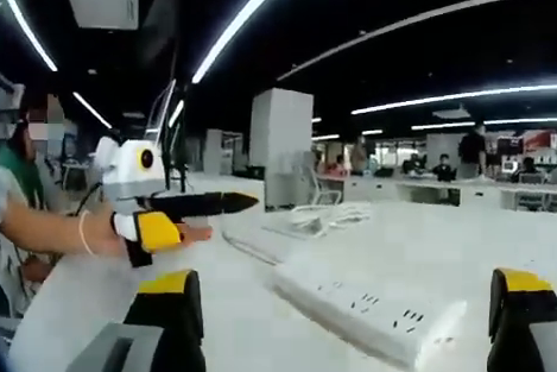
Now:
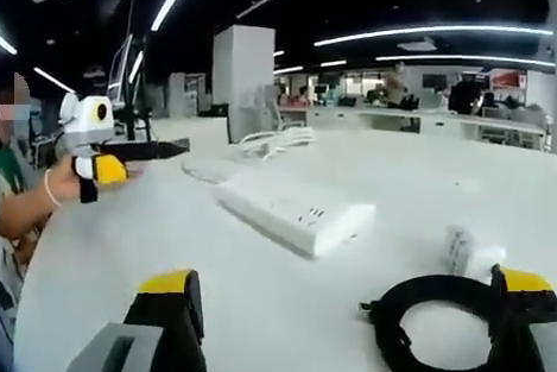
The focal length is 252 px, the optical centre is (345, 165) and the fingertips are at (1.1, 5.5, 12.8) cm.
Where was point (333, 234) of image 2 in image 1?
[430, 340]
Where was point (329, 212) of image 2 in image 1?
[428, 315]
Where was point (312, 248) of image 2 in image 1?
[411, 360]
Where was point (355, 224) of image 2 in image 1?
[451, 326]
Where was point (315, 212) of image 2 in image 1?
[412, 315]
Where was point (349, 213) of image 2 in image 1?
[446, 315]
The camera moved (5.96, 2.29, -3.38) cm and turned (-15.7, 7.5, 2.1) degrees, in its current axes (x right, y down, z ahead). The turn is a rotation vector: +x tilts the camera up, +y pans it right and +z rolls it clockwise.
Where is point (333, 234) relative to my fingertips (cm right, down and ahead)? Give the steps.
In image 1: (430, 340)
Lens distortion: too large to triangulate
Depth ≈ 22.2 cm
Right of the camera ≈ -1.1 cm
Down from the camera ≈ 6.3 cm
Offset = (right, down, depth) - fingertips = (-1.1, 6.3, 22.2) - (1.1, 5.5, 12.8) = (-2.2, 0.8, 9.4) cm
Between the fingers? no
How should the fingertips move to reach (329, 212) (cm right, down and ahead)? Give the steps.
In image 1: (428, 315)
Lens distortion: too large to triangulate
Depth ≈ 23.3 cm
Right of the camera = (x - centre x) * depth / focal length = (329 - 345) * 23.3 / 252 = -1.5 cm
Down from the camera = (y - centre y) * depth / focal length = (212 - 165) * 23.3 / 252 = 4.3 cm
Offset = (right, down, depth) - fingertips = (-1.5, 4.3, 23.3) - (1.1, 5.5, 12.8) = (-2.6, -1.2, 10.5) cm
Between the fingers? no
